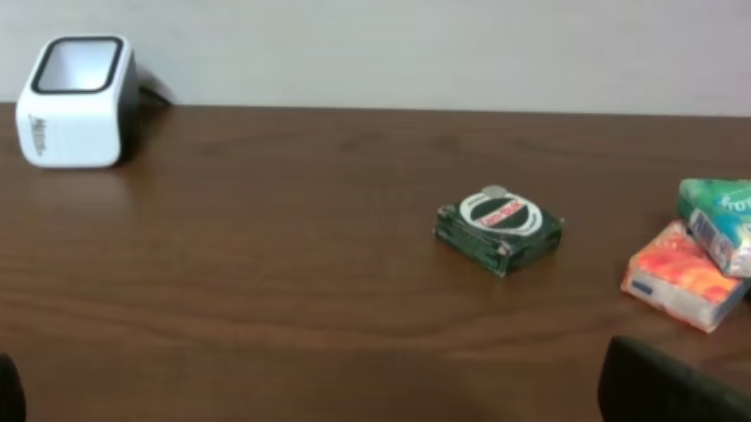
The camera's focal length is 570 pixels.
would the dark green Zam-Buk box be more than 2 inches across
yes
